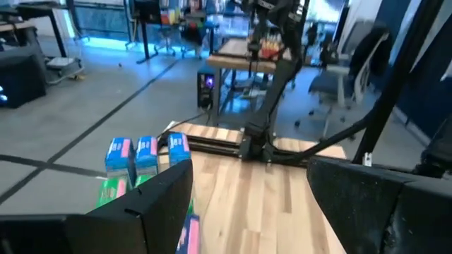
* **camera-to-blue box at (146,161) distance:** 42.9 cm
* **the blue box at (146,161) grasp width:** 4.0 cm
